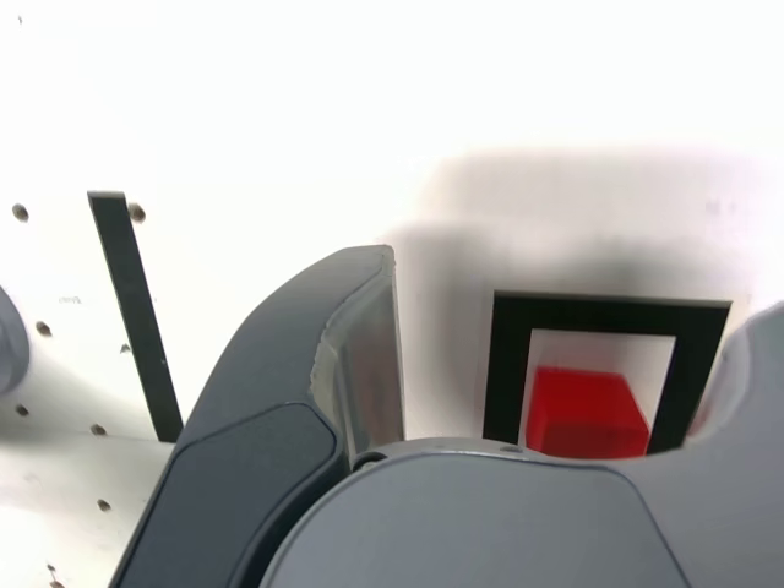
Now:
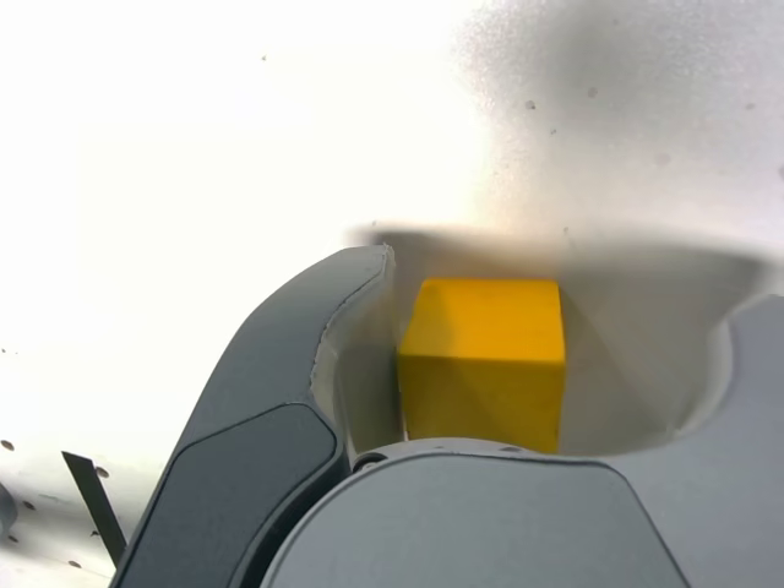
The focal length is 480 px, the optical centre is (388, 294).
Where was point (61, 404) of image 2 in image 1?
[91, 98]
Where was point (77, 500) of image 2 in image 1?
[104, 289]
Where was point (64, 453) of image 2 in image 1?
[90, 197]
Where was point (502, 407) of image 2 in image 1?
out of view
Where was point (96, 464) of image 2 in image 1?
[130, 202]
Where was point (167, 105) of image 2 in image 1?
out of view
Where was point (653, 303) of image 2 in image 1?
out of view
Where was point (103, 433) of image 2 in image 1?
[141, 129]
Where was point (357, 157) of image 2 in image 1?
out of view
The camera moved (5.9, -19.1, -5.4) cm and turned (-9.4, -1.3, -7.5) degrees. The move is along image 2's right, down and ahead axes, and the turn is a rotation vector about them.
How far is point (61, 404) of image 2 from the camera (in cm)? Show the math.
Same point in image 1: (91, 98)
Lens distortion: small
Corrected for the turn = (91, 98) rotated by (9.4, 1.3, 7.5) degrees = (115, -39)
Shift in y = -39 - 404 = -443 px
Pixels from centre = -39 - 294 = -333 px
Depth = (focal length * move down - pixels from centre * move ahead) / shift = (480 * (-19.1) - (-333) * (-5.4)) / (-443) = (-9168 - 1798.2) / (-443) = -10966.2 / (-443) = 24.8 cm
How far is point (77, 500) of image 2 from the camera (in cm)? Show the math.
Same point in image 1: (104, 289)
Lens distortion: small
Corrected for the turn = (104, 289) rotated by (9.4, 1.3, 7.5) degrees = (121, 173)
Shift in y = 173 - 500 = -327 px
Pixels from centre = 173 - 294 = -121 px
Depth = (focal length * move down - pixels from centre * move ahead) / shift = (480 * (-19.1) - (-121) * (-5.4)) / (-327) = (-9168 - 653.4) / (-327) = -9821.4 / (-327) = 30.0 cm
